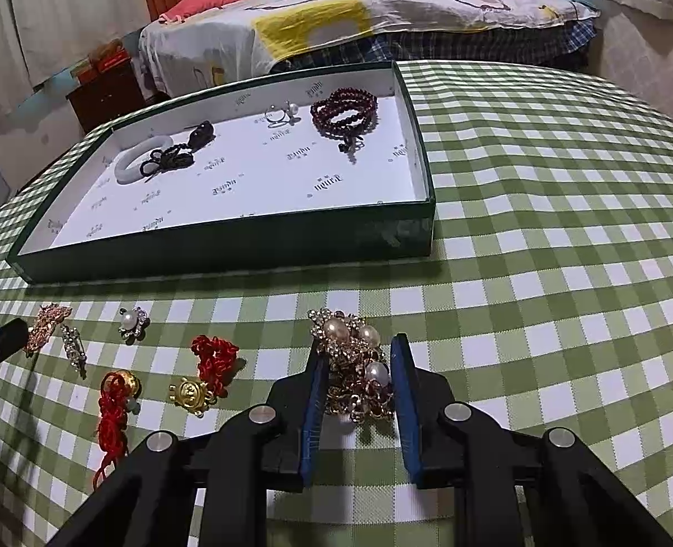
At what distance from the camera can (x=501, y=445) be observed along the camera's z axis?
0.061 metres

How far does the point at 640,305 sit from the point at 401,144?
0.611 feet

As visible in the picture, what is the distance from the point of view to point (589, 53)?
0.973 metres

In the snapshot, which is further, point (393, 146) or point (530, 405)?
point (393, 146)

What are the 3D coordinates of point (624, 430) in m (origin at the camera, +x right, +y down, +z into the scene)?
(0.113, 0.065, 0.090)

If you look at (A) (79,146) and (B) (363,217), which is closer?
(B) (363,217)

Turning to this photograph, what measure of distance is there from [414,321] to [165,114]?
0.336 meters

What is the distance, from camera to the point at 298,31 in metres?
0.462

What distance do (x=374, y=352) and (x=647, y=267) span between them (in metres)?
0.162

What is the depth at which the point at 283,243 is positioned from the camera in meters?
0.160

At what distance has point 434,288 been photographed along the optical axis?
6.01 inches

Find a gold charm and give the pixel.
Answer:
(191, 392)

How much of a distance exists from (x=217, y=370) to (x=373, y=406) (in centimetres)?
6.6

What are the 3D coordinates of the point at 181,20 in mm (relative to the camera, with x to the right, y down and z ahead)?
(-891, -1380, 1372)

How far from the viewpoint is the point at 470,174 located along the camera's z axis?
201mm

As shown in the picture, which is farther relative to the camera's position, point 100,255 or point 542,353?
point 100,255

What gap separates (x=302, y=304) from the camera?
159mm

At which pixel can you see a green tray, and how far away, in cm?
(222, 247), 16.3 cm

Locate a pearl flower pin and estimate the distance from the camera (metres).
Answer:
[135,325], 0.162 metres

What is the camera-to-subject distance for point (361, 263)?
0.553ft
